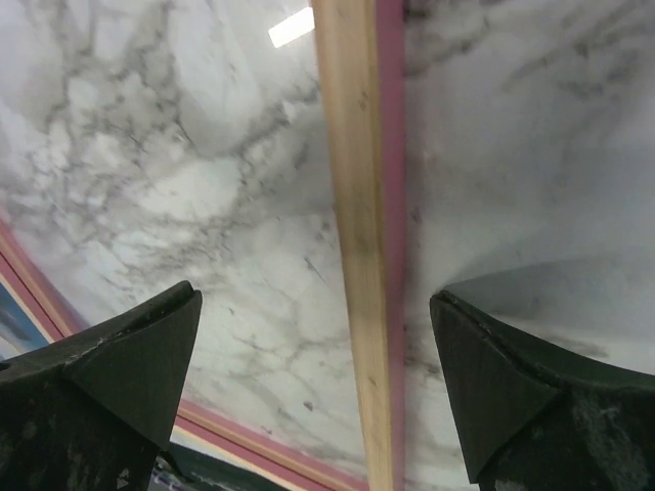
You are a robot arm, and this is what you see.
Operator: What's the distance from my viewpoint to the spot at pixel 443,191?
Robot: Looking through the camera, the spot at pixel 443,191 is about 12.4 centimetres away.
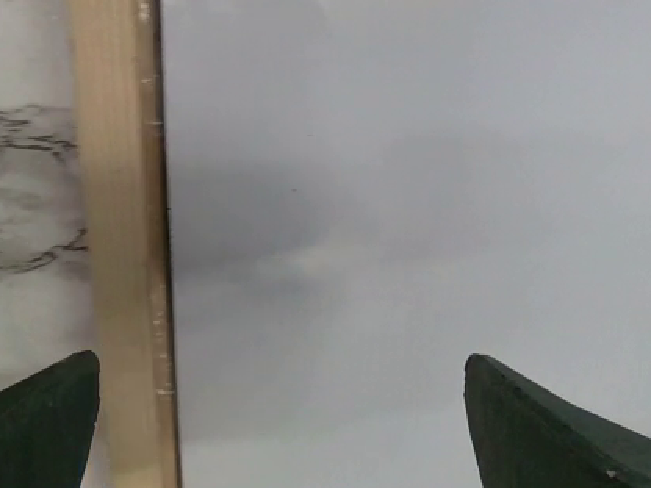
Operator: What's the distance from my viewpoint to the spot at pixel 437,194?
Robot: Looking through the camera, the spot at pixel 437,194 is about 20.3 centimetres away.
